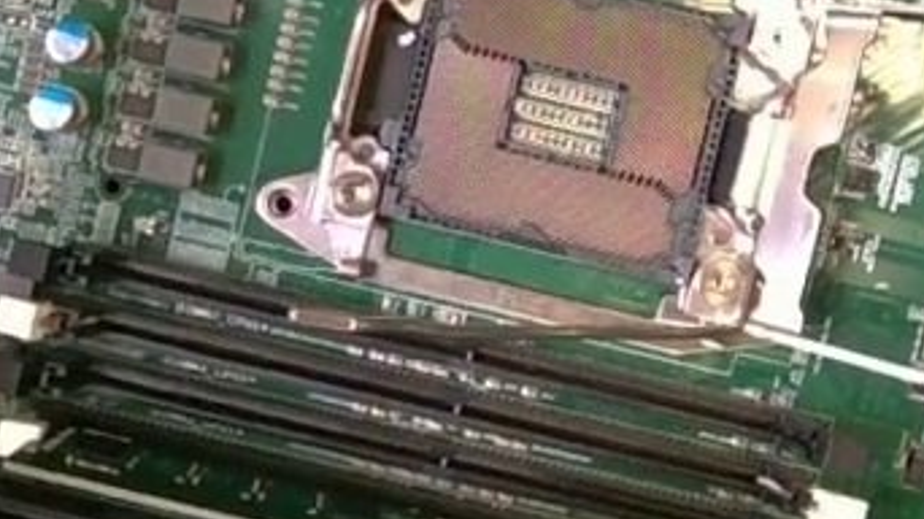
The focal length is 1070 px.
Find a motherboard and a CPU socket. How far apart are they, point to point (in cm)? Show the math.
Motherboard: at (657, 201), depth ≈ 19.9 cm
CPU socket: at (638, 133), depth ≈ 19.9 cm
Difference across the image ≈ 1.3 cm
Depth difference = 19.9 − 19.9 = 0.0 cm
Straight-line distance = √(difference across the image² + depth difference²) = √(1.3² + 0.0²) = 1.3 cm
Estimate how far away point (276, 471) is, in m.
0.195
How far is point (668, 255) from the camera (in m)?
0.199
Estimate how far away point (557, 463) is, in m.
0.199
